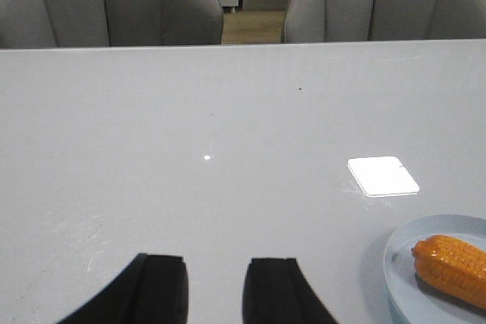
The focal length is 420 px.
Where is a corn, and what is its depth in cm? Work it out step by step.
Pixel: (452, 265)
Edge pixels: (448, 293), (468, 243)
Span in pixels = √((468 − 448)² + (293 − 243)²) = 54 px
Actual span ≈ 4.7 cm
Distance from the camera = focal length × actual span / span in pixels = 420 × 4.7 / 54 = 36.6 cm
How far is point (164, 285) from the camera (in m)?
0.10
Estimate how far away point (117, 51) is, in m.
0.77
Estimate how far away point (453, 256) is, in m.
0.36
